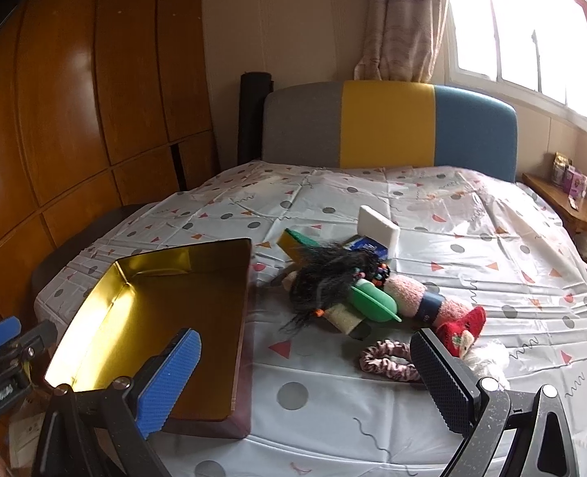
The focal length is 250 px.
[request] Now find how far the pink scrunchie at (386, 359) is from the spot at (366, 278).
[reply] Around 112 millimeters.
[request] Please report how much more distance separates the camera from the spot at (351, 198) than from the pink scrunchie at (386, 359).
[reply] It's 395 millimeters deeper.
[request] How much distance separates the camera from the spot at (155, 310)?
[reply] I'd say 333 millimeters.
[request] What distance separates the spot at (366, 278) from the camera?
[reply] Its depth is about 311 millimeters.
